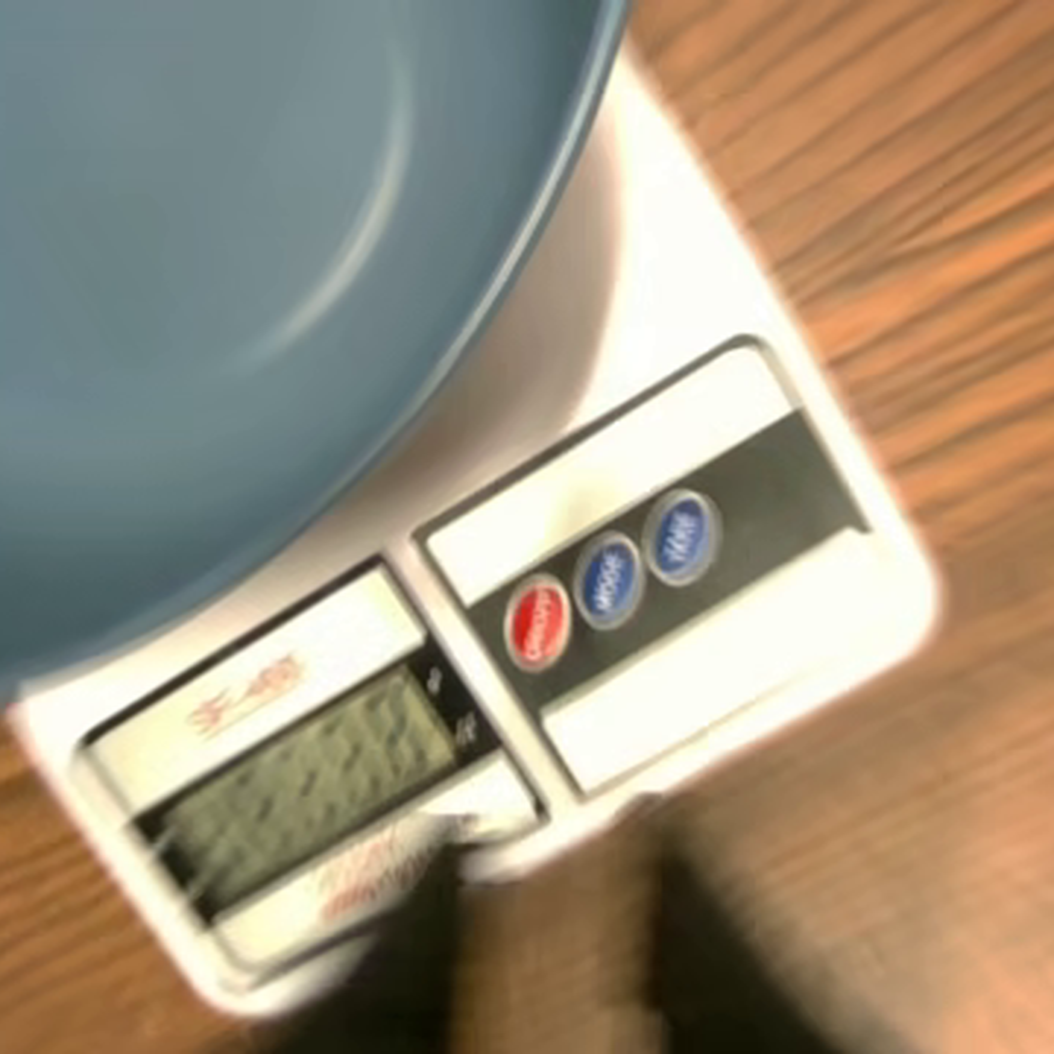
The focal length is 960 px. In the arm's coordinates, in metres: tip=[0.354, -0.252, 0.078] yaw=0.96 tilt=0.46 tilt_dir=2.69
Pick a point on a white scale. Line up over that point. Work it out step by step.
White scale: at (628, 557)
Where the gripper would land: (599, 722)
Gap right in the image ~ 0.004 m
Gap up in the image ~ 0.029 m
Image right, in the arm's axes = (cos(yaw), sin(yaw)) = (cos(0.96), sin(0.96)) = (0.574, 0.819)
Image up, in the arm's axes = (-sin(yaw), cos(yaw)) = (-0.819, 0.574)
Move = gap right * image right + gap up * image up = 0.004 * (0.574, 0.819) + 0.029 * (-0.819, 0.574) = (-0.021, 0.020) m
Target = tip + move = (0.354, -0.252) + (-0.021, 0.020) = (0.333, -0.232) m
Length of the move = sqrt((-0.021)**2 + 0.020**2) = 0.029 m
Lined up before moving (within 0.02 m)? 0.029 >= 0.02, so no
